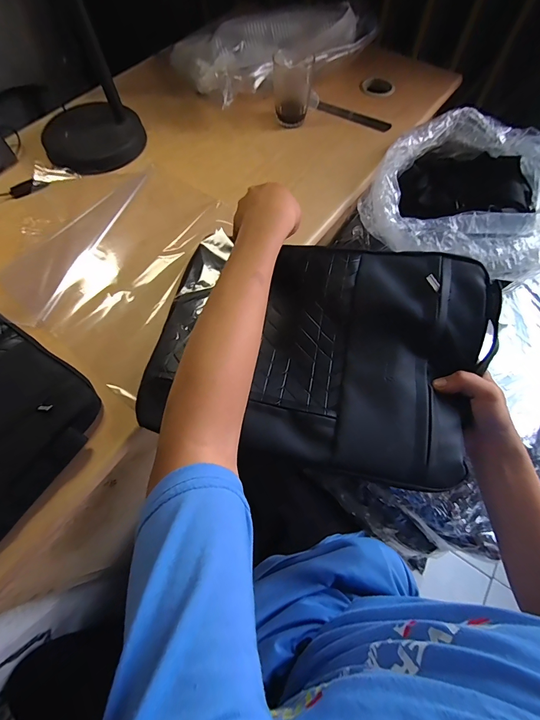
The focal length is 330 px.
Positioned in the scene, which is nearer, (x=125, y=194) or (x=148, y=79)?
(x=125, y=194)

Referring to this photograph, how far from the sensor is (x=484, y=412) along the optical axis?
357mm

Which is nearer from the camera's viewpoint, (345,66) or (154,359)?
(154,359)

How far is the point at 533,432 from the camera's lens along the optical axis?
0.530 meters

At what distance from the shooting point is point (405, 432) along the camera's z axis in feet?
1.115

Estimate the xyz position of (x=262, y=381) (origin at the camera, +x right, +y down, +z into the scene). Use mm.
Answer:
(-8, 24, 375)

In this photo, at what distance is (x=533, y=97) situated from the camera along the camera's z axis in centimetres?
83.4

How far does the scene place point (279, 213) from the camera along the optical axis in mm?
321

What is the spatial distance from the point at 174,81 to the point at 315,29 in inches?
11.37

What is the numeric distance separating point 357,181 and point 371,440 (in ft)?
1.449

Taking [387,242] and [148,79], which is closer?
[387,242]

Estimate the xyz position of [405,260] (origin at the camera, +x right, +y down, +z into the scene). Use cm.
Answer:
(16.2, -11.8, 39.7)

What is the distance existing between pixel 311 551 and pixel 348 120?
737mm

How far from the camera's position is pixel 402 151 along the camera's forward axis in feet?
1.843

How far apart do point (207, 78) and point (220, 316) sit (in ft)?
1.925

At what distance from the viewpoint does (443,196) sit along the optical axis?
61.8cm

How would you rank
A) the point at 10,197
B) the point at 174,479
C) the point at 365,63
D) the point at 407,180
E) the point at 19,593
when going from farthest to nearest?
the point at 365,63
the point at 407,180
the point at 10,197
the point at 19,593
the point at 174,479

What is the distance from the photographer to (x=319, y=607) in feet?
1.267

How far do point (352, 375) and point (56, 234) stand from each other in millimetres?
474

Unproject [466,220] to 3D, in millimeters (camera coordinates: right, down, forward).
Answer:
(289, -206, 491)

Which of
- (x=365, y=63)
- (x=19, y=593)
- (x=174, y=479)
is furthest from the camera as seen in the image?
(x=365, y=63)

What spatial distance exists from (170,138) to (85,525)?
0.637 m

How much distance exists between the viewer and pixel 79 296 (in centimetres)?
44.5
